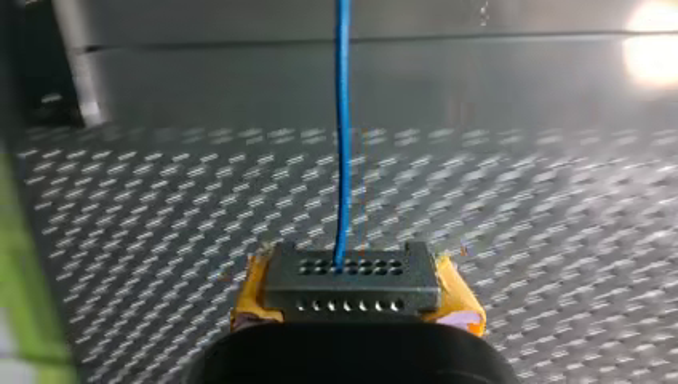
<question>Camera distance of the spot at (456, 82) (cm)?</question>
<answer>The camera is 27 cm from the spot at (456, 82).</answer>
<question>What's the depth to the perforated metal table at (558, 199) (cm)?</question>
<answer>I'd estimate 29 cm.</answer>
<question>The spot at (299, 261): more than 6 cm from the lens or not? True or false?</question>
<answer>True</answer>
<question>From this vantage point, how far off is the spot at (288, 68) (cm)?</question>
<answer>Around 29 cm.</answer>
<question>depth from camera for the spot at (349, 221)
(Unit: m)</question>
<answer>About 0.32 m from the camera.</answer>
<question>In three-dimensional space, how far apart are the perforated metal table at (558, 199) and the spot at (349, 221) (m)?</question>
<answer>0.13 m</answer>
